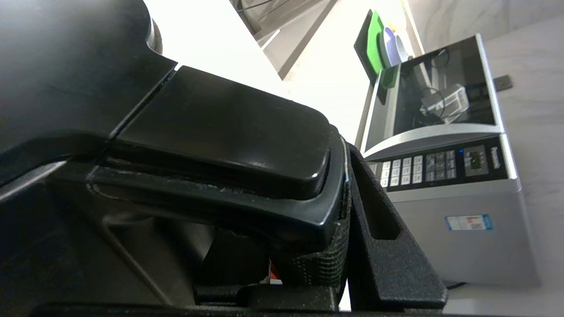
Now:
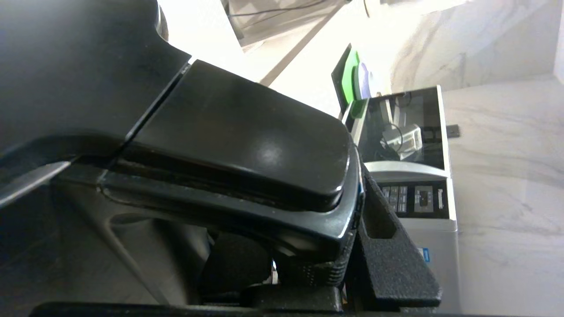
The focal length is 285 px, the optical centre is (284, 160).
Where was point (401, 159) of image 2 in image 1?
[445, 124]
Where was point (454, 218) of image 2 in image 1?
[514, 177]
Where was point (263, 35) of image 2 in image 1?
[279, 22]
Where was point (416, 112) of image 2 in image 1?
[456, 70]
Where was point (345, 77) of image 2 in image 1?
[370, 46]
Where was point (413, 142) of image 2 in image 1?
[458, 104]
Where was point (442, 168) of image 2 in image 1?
[493, 124]
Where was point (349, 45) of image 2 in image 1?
[369, 11]
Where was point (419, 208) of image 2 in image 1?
[471, 171]
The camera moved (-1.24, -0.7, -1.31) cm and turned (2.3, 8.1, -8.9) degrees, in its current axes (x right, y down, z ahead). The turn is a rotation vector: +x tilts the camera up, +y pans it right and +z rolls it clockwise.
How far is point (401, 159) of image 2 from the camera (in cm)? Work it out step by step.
Match in image 1: (445, 124)
Lens distortion: small
Without the rotation = (445, 124) rotated by (-2.3, -8.1, 8.9) degrees = (398, 158)
Disparity in x = 398 - 401 = -3 px, too small to triangulate
Estimated depth ≈ 61.0 cm
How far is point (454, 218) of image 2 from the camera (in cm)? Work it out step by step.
Match in image 1: (514, 177)
Lens distortion: small
Without the rotation = (514, 177) rotated by (-2.3, -8.1, 8.9) degrees = (449, 216)
Disparity in x = 449 - 454 = -5 px, too small to triangulate
Estimated depth ≈ 47.0 cm
